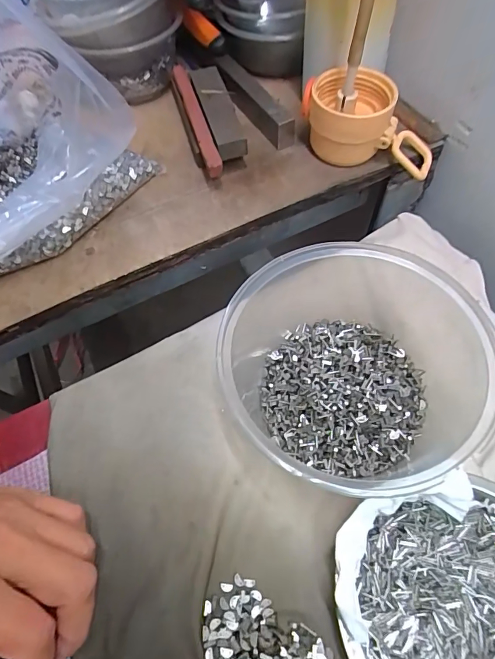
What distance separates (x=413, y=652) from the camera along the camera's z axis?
0.643ft

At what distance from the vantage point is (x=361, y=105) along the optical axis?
0.333 metres

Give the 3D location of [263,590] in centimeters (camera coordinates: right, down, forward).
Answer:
(0.9, 13.8, 21.9)

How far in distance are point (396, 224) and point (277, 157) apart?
0.383 ft

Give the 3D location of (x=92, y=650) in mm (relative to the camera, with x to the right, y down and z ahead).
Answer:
(-79, 164, 211)

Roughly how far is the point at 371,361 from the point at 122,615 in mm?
199

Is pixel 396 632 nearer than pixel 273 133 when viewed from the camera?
Yes

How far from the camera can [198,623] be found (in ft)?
0.700

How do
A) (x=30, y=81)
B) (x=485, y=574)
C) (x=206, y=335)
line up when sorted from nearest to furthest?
(x=485, y=574), (x=206, y=335), (x=30, y=81)

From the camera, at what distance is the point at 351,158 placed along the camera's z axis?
337 mm

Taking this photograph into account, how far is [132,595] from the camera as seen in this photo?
224mm

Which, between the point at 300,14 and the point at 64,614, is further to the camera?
the point at 300,14

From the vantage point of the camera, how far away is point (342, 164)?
345mm

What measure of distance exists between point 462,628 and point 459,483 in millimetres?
67

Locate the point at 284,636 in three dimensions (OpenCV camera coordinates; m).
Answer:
(0.019, 0.154, 0.208)

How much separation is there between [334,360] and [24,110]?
0.336 metres

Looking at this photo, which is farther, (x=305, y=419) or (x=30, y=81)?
(x=30, y=81)

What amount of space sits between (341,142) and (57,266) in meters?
0.236

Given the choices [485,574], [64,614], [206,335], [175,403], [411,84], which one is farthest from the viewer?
[411,84]

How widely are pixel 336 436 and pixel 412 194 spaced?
0.253 metres

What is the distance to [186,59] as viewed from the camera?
16.51 inches

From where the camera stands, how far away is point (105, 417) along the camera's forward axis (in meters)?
0.273

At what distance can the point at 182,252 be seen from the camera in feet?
1.024
